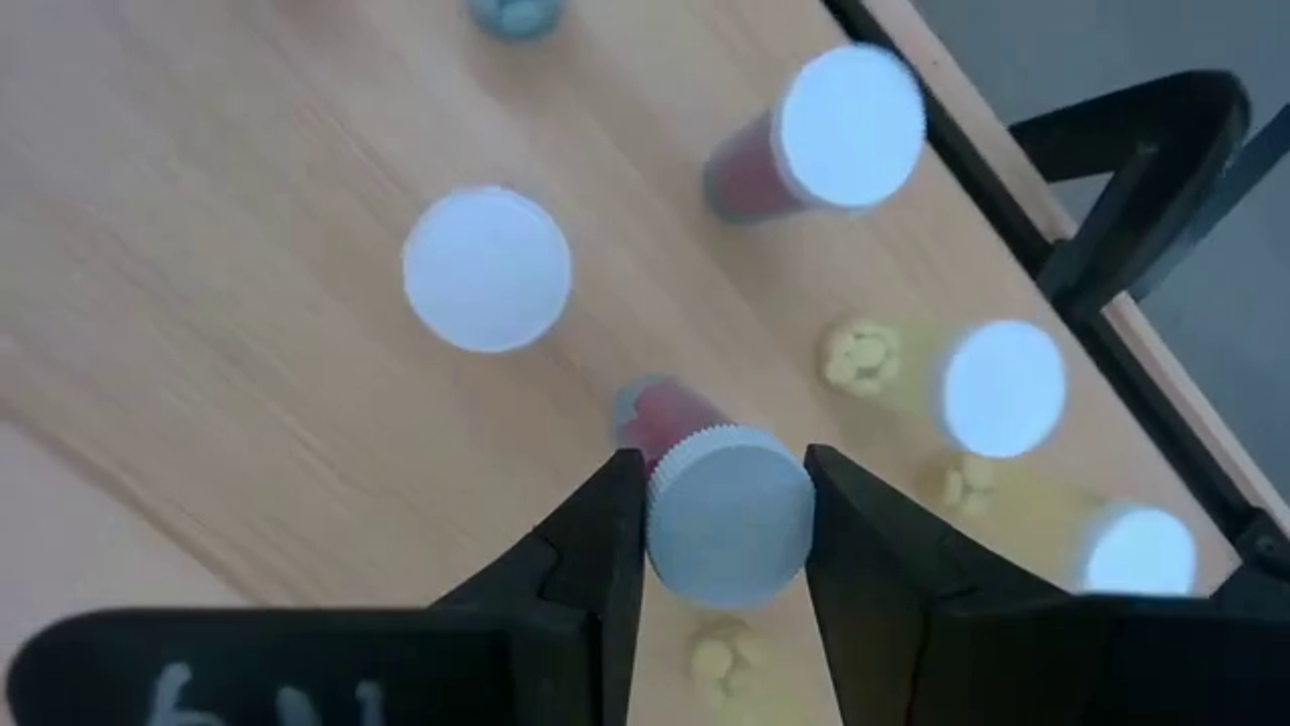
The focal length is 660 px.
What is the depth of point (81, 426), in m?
0.189
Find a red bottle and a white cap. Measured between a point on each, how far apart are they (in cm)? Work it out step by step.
Red bottle: at (847, 128), depth ≈ 11.0 cm
White cap: at (486, 271), depth ≈ 10.3 cm
Gap in the image plane ≈ 6.4 cm
Depth gap = 11.0 - 10.3 = 0.7 cm
Straight-line distance = sqrt(gap in the image plane^2 + depth gap^2) = sqrt(6.4^2 + 0.7^2) = 6.4 cm
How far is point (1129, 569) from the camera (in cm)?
13.1
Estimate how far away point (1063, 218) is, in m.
0.225
